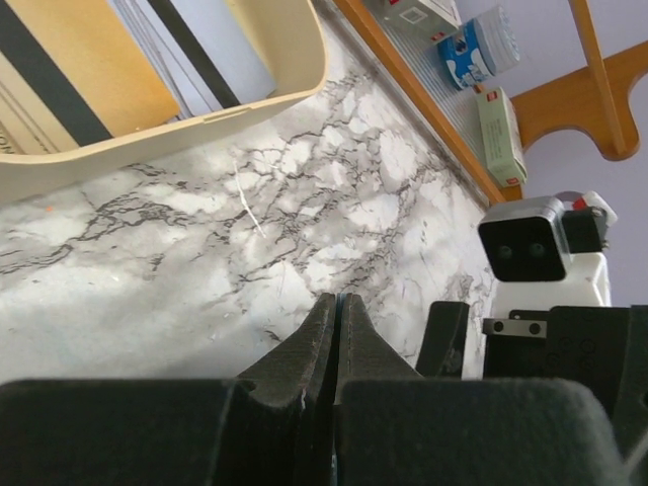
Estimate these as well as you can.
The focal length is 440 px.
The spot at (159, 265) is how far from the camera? Approximately 16.9 cm.
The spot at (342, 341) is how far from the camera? Approximately 9.9 cm.
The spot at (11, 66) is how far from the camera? Approximately 13.9 cm.
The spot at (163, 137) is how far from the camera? Approximately 13.7 cm.
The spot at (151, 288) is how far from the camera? Approximately 16.5 cm.
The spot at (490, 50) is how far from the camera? Approximately 44.2 cm.
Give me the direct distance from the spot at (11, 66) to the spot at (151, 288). Somewhere around 8.0 cm.
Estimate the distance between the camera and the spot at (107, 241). 15.7 cm from the camera.
